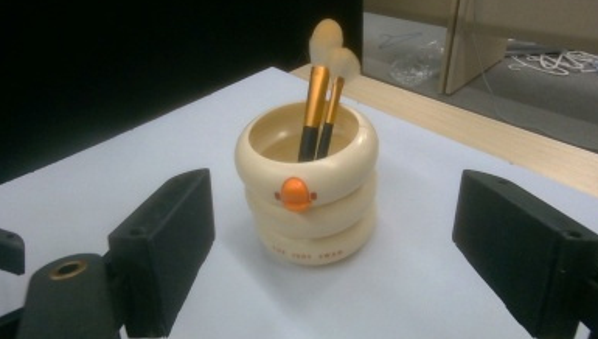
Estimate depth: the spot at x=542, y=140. 37.6 cm
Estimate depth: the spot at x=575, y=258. 6.5 cm
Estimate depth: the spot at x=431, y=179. 32.0 cm
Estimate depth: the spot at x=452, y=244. 26.2 cm
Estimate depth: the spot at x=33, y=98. 65.1 cm
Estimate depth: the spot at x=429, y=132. 37.7 cm
